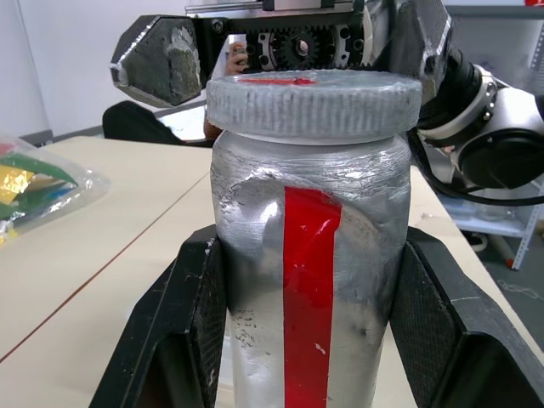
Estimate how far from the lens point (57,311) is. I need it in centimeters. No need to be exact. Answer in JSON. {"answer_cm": 26}
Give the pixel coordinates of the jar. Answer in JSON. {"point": [306, 280]}
